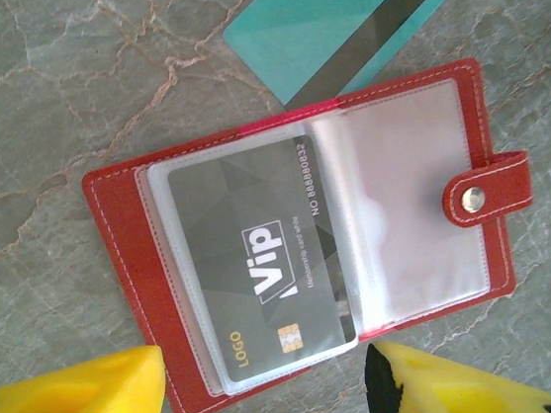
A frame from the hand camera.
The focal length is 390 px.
Question: Give an estimate of the distance between the grey card near (255, 268) and the teal card near (333, 32). No need to be exact. Write numbers in words.
Answer: Ten centimetres.

Question: When you look at this photo, can you tell me which of the two, the teal card near (333, 32) or the card holder near (127, 268), is positioned farther away from the camera that took it?
Answer: The teal card.

Question: need distance pixel (500, 3) to the card holder near (127, 268)
No need to be exact. Write numbers in words.
Answer: Nineteen centimetres.

Question: how far past pixel (486, 398) is pixel (545, 112), depth-wise
No need to be exact. Write numbers in words.
Answer: Thirteen centimetres.

